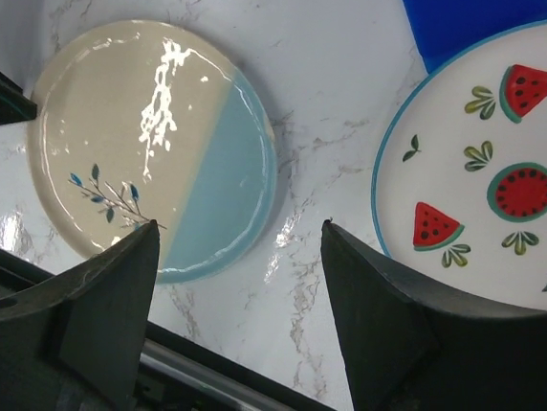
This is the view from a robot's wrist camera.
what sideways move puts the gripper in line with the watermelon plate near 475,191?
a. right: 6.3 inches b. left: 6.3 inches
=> a
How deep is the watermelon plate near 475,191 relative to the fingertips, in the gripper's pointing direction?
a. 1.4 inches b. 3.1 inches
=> b
